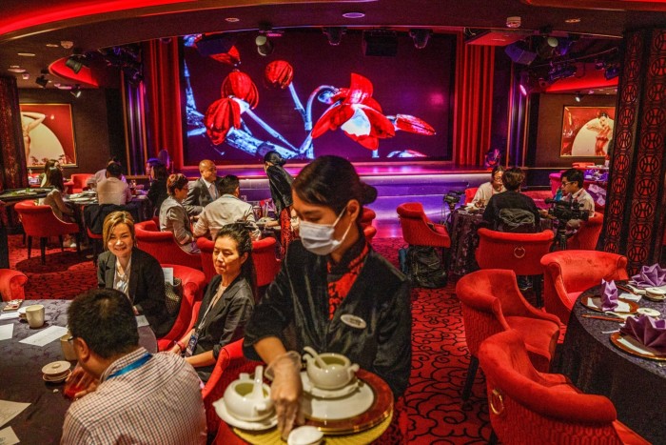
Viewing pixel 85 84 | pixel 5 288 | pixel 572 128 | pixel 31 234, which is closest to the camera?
pixel 5 288

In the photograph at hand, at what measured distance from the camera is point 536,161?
41.9ft

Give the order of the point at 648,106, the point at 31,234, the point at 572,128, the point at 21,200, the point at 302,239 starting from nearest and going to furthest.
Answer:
the point at 302,239 < the point at 648,106 < the point at 31,234 < the point at 21,200 < the point at 572,128

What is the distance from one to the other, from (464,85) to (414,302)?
318 inches

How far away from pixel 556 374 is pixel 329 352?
1.79 m

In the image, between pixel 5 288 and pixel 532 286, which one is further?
pixel 532 286

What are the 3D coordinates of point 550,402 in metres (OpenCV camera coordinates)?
(0.72, 0.60, 1.63)

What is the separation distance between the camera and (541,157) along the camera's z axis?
12.9 meters

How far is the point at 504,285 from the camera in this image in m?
3.19

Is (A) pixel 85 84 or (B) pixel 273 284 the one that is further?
(A) pixel 85 84

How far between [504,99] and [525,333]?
10.2m

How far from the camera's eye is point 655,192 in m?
4.62

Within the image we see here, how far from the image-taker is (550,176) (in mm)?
11805

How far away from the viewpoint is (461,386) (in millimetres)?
3291

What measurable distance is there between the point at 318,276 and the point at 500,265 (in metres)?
3.64

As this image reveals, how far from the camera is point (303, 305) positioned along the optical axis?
126cm

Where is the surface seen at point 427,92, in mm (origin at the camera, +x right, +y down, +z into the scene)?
(2265, -3095, 11734)

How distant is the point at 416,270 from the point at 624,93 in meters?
2.71

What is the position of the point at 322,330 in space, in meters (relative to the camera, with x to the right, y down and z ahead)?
(-0.03, 0.27, 1.23)

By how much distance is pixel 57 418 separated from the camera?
64.0 inches

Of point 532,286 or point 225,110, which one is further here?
point 225,110

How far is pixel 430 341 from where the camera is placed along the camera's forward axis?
3.99 meters

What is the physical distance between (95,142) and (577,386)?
37.6 feet
